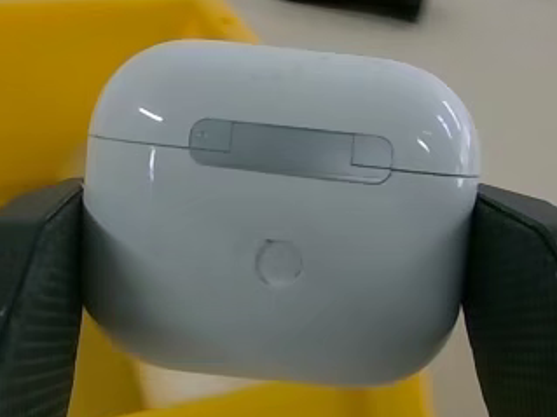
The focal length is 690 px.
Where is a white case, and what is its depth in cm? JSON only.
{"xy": [281, 205], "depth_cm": 8.7}
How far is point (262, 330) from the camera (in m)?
0.089
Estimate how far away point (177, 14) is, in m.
0.264
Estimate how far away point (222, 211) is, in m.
0.087
